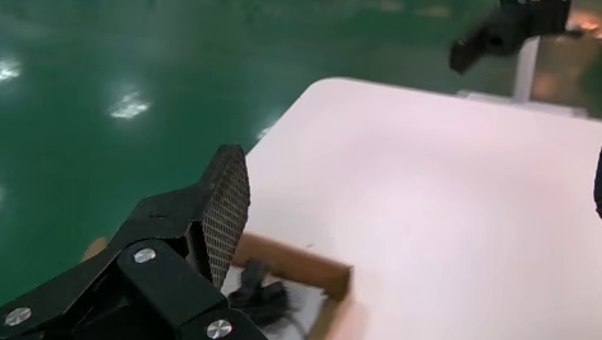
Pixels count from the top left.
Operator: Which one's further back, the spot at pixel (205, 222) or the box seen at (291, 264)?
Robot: The box seen at (291, 264) is deeper.
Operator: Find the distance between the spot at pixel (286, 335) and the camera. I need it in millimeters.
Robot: Approximately 541 mm.
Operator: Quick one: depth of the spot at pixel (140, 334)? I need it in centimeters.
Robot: The spot at pixel (140, 334) sits about 11.2 cm away.
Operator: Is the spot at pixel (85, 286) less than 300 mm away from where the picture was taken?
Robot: Yes.
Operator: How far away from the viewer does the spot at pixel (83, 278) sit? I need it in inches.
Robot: It's about 4.3 in away.
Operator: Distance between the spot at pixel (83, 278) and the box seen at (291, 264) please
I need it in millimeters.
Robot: Straight line: 484 mm.
